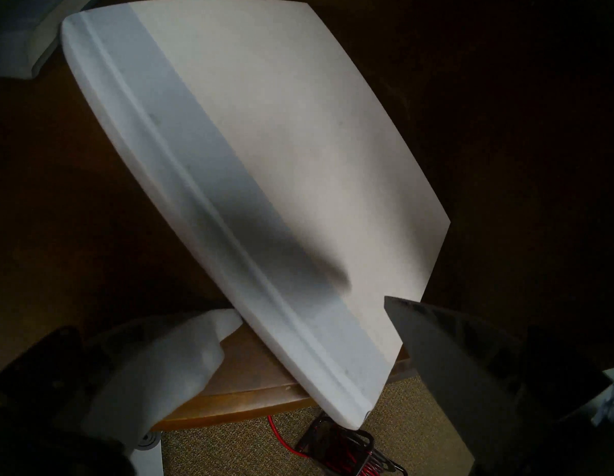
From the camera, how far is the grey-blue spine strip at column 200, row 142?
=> Around 9.3 centimetres.
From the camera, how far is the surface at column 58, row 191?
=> Around 7.9 centimetres.
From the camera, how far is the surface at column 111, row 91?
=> Around 7.5 centimetres.
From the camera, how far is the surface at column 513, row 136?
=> Around 18.5 centimetres.
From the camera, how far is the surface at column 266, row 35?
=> Around 13.5 centimetres.
